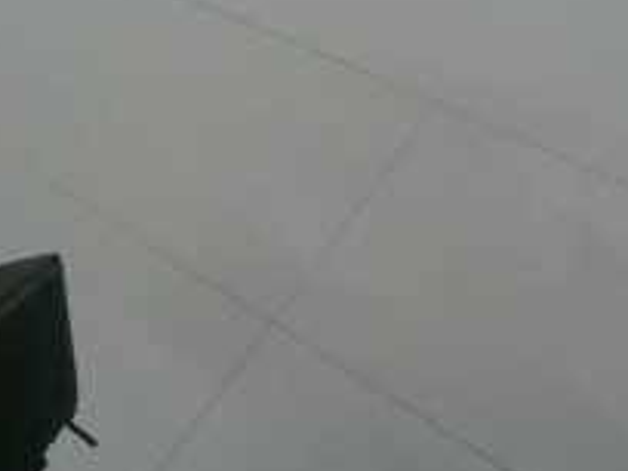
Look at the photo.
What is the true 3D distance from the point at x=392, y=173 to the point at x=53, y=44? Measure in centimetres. 15.0 cm
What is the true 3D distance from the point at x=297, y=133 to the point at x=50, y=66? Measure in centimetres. 10.6 cm
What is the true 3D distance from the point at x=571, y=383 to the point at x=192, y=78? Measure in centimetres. 16.6 cm
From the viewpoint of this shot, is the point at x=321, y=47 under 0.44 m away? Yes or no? yes
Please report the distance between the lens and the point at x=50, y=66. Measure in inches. 10.3 in
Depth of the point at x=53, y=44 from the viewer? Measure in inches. 10.6 in
